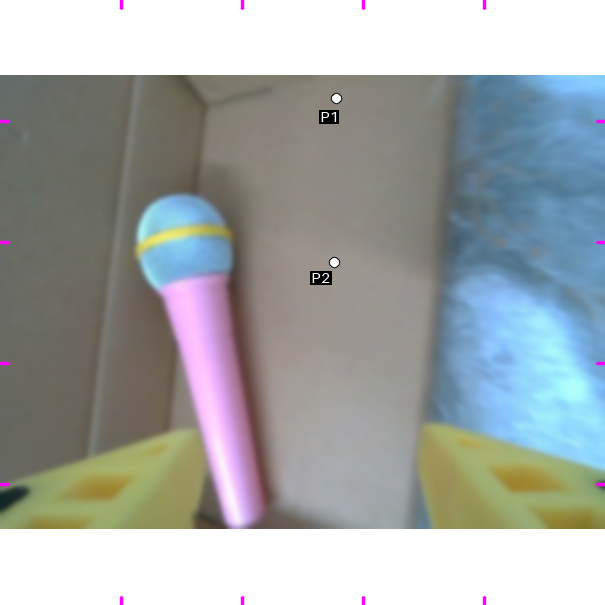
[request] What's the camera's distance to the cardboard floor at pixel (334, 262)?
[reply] About 8.1 inches.
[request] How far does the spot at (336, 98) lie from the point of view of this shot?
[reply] About 8.4 inches.
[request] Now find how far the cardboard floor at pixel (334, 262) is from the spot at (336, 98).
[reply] About 3.7 inches.
